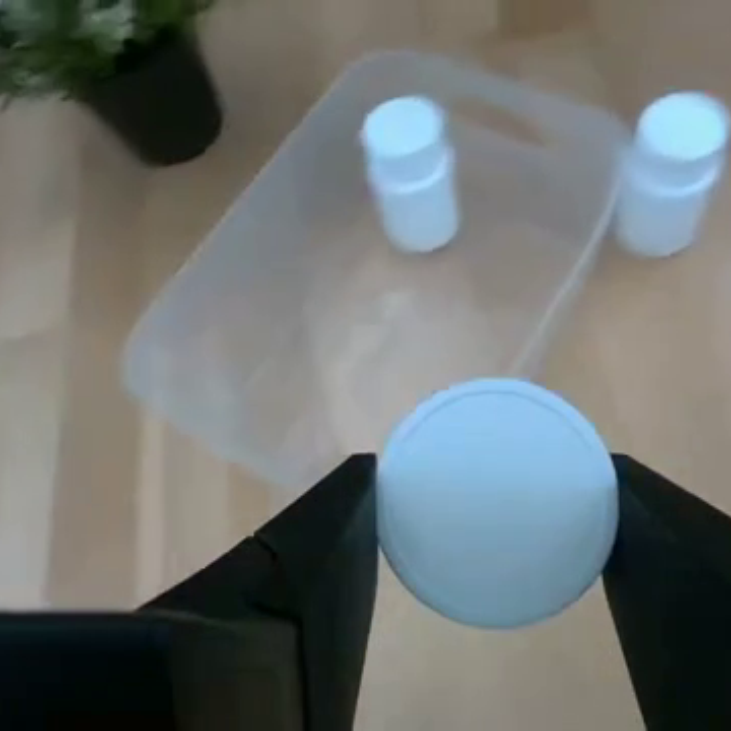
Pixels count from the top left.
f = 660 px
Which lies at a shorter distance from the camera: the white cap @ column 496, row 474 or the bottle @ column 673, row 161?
The white cap, I think.

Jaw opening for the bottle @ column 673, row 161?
About 4.1 cm, judging by the image.

